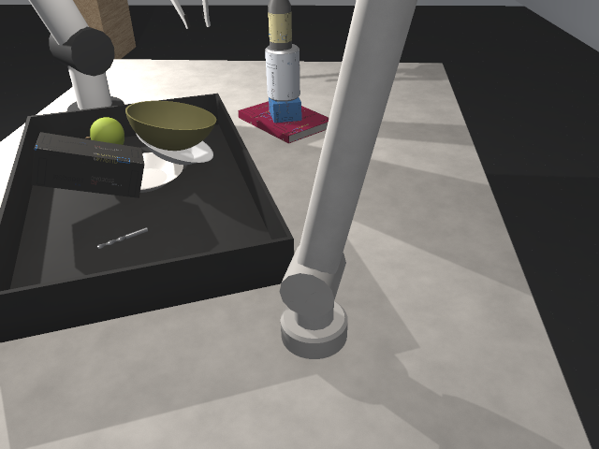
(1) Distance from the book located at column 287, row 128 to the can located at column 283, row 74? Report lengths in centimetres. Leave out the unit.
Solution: 11.5
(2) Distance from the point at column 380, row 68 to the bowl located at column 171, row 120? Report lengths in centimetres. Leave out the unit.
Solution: 71.2
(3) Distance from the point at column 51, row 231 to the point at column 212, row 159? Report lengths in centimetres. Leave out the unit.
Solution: 34.4
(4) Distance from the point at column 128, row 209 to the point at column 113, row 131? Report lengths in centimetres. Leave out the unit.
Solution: 23.4
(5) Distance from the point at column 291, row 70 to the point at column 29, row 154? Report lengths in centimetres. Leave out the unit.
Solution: 55.4
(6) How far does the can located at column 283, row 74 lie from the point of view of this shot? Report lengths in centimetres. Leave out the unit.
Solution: 115.8
